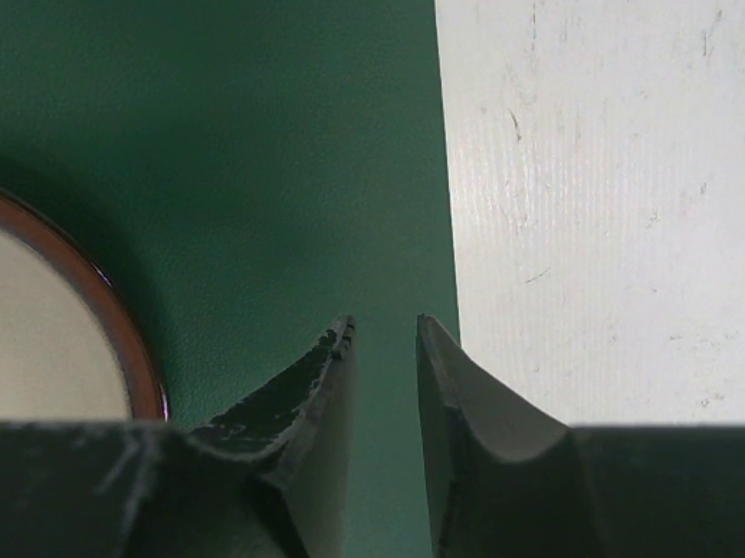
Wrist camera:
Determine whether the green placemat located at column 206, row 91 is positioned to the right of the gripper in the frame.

Nope

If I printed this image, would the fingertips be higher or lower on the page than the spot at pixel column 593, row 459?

Higher

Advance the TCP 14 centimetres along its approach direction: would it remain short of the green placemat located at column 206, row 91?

Nope

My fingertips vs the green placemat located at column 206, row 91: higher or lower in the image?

Lower

